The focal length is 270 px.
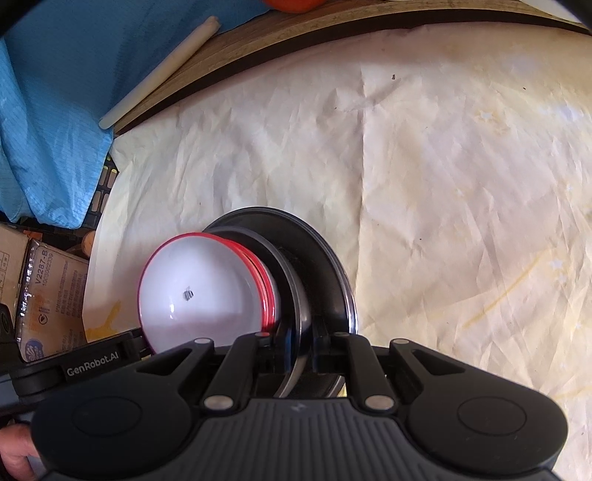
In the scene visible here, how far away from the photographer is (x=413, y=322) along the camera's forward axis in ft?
0.52

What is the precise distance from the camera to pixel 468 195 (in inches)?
5.86

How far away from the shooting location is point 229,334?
133 mm

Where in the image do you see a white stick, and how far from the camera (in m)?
[159,70], 0.222 m

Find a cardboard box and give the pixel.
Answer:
[48, 296]

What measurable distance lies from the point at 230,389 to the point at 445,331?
0.450 feet

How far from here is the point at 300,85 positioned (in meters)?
0.22

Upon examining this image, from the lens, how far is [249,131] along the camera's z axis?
0.25 m

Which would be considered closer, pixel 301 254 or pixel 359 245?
pixel 301 254

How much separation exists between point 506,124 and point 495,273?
10.7 centimetres

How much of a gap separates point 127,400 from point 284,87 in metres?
0.27

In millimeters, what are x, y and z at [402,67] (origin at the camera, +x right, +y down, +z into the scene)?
(85, -155, 176)

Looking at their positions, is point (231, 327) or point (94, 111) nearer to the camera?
point (231, 327)

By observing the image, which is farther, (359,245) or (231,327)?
(359,245)

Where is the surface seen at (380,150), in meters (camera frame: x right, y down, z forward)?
(0.058, -0.075, 0.182)

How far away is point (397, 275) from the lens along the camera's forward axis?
16.6cm

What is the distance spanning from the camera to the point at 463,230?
0.15m

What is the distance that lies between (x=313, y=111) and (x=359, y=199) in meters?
0.09

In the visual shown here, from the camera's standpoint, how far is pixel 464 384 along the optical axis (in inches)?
2.18

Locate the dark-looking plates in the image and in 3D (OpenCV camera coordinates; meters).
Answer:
(322, 259), at (0.012, 0.002, 0.144)
